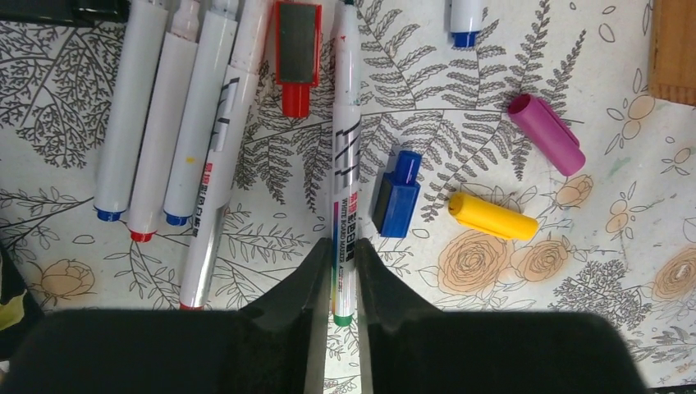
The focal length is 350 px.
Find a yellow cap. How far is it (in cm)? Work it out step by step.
Position in the image: (492, 215)
Edges: (486, 233), (497, 205)
Apparent size = sqrt((497 - 486)**2 + (233 - 205)**2) = 30 px
True size ~ 1.3 cm
Distance from the camera = focal length * true size / apparent size = 350 * 1.3 / 30 = 15.2 cm
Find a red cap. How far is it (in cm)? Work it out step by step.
Position in the image: (295, 49)
Edges: (276, 59), (319, 59)
Apparent size = 319 - 276 = 43 px
True size ~ 1.3 cm
Distance from the camera = focal length * true size / apparent size = 350 * 1.3 / 43 = 10.6 cm
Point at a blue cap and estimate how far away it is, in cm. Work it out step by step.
Position in the image: (398, 194)
Edges: (387, 237), (409, 150)
Apparent size = sqrt((409 - 387)**2 + (237 - 150)**2) = 90 px
True size ~ 3.4 cm
Distance from the camera = focal length * true size / apparent size = 350 * 3.4 / 90 = 13.2 cm
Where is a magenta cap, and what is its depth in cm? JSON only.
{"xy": [546, 134], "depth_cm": 13.6}
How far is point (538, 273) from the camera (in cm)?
18.6
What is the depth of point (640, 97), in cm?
14.9
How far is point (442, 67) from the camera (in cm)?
12.7
